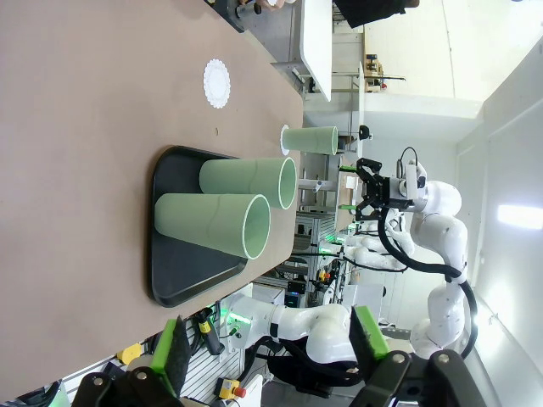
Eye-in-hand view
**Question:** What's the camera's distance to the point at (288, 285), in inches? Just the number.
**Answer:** 108.8

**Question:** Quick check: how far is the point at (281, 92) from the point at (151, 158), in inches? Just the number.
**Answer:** 22.3

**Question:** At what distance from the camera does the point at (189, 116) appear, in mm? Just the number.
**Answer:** 497

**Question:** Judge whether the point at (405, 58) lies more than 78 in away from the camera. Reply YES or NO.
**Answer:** YES.

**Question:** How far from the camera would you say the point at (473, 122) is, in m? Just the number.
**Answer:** 3.291

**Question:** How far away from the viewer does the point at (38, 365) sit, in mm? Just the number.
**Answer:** 249

